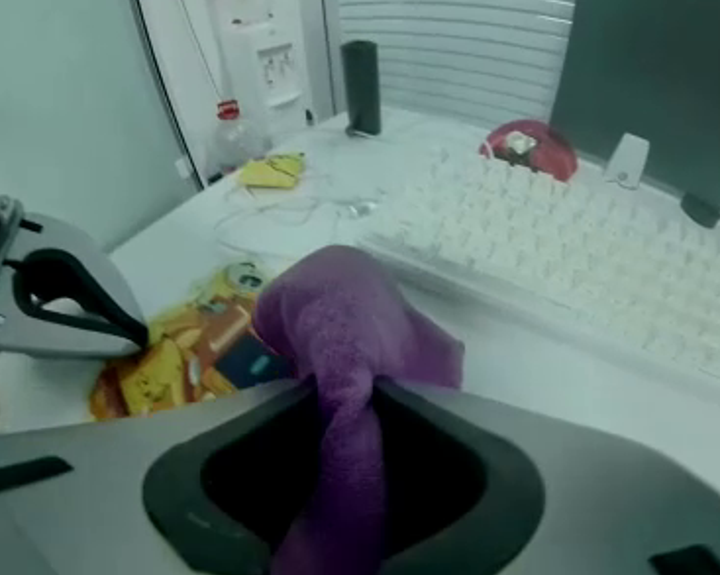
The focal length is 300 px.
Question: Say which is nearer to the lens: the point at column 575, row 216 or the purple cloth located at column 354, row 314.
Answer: purple cloth located at column 354, row 314

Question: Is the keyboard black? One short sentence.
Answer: No, the keyboard is white.

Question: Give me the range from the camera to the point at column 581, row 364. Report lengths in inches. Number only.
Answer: 6.7

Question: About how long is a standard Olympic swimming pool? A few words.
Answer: About 50 metres

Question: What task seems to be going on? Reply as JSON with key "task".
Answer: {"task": "handling a purple cloth on a desk with a gripper"}

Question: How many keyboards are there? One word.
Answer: One

